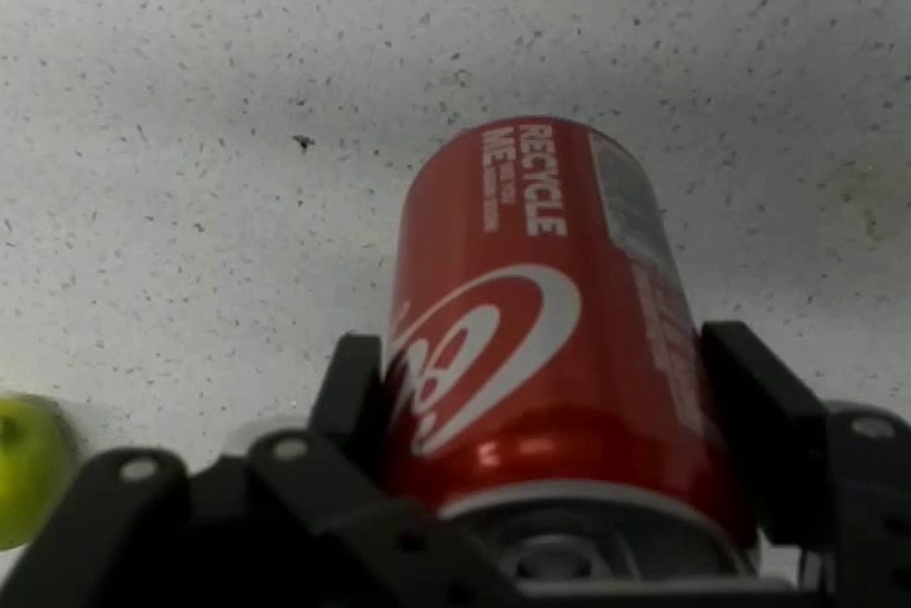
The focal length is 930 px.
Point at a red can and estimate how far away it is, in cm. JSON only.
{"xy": [553, 441], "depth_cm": 12.4}
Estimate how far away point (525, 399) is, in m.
0.13
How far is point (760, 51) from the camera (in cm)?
30.5
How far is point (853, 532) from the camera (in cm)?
9.2
